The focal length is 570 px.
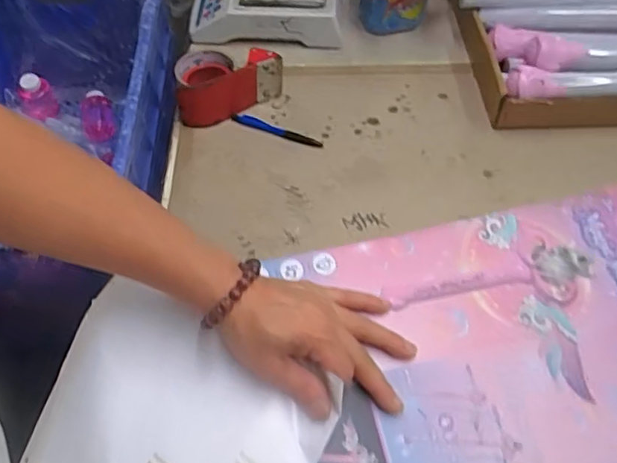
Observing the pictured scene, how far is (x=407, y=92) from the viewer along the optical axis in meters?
0.795

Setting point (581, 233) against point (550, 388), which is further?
point (581, 233)

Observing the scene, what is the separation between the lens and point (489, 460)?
42.6cm

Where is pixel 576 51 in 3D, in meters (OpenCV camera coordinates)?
(0.336, -0.228, 0.740)

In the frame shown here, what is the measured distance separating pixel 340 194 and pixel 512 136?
0.806 ft

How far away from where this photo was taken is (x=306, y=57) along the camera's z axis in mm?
855

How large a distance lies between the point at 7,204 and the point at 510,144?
0.613 metres

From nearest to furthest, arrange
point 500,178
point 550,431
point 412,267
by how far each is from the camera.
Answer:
point 550,431 → point 412,267 → point 500,178

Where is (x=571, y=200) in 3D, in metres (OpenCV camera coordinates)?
(0.234, -0.029, 0.534)

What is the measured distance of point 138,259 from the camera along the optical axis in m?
0.375

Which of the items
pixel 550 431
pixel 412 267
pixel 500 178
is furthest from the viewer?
pixel 500 178

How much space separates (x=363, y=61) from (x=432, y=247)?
434 millimetres

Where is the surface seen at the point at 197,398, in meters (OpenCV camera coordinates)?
(-0.081, 0.121, 0.417)

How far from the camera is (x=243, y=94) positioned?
0.751 m

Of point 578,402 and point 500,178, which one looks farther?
point 500,178

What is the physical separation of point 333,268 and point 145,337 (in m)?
0.163

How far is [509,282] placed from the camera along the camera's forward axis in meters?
0.487

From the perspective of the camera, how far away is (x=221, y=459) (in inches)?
15.56

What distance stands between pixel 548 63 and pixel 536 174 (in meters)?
0.154

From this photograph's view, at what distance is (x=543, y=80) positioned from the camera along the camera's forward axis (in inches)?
28.48

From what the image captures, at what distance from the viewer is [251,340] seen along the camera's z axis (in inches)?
15.75

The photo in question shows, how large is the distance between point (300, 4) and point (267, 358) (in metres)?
0.573

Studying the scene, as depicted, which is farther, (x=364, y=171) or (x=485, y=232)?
(x=364, y=171)
